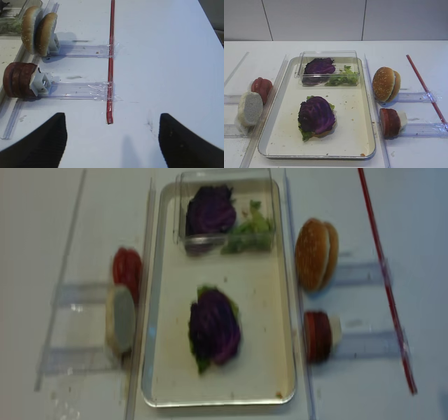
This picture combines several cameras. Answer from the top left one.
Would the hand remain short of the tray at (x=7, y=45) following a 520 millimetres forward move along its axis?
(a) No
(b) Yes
a

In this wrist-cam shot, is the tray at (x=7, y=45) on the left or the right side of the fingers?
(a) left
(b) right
a

